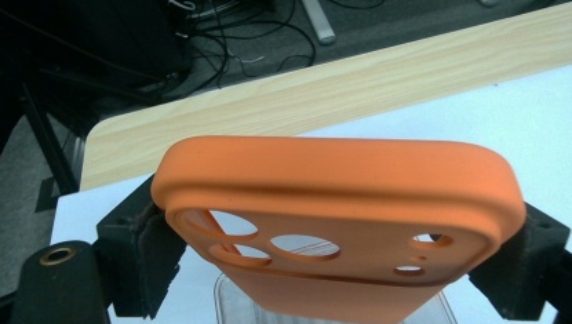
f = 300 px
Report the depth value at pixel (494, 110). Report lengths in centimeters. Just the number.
25.9

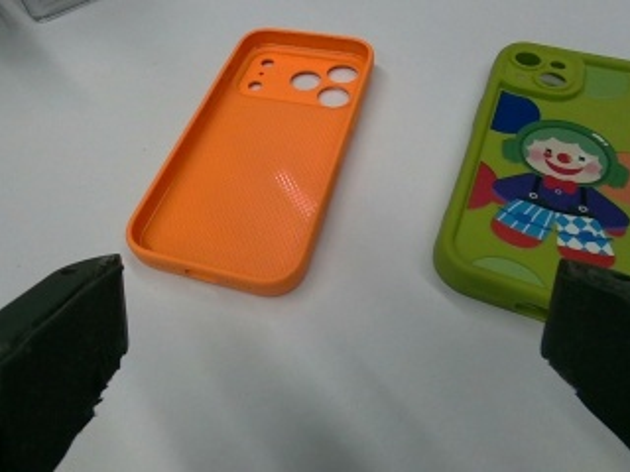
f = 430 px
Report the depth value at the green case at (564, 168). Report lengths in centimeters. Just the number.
18.2

